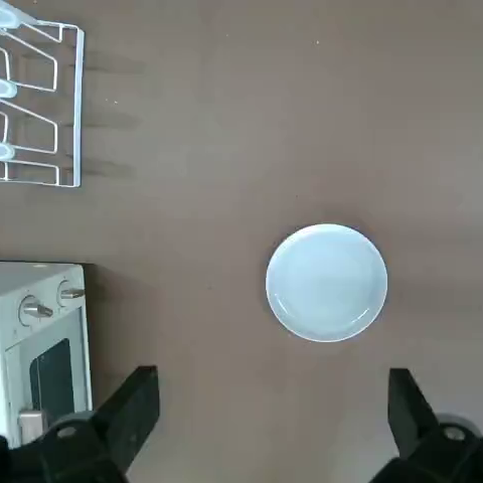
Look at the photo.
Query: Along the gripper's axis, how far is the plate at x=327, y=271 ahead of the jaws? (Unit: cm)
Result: ~44.3 cm
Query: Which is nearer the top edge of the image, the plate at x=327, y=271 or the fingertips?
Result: the plate at x=327, y=271
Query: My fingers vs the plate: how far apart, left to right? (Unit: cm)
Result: 4.8 cm right
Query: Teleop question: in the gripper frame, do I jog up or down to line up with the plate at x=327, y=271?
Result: down
